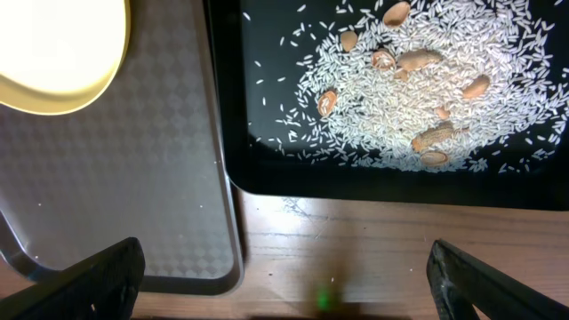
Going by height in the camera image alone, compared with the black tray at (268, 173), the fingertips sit lower.
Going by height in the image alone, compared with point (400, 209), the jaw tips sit lower.
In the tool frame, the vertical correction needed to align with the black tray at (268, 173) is 47 mm down.
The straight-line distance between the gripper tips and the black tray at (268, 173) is 162 mm.
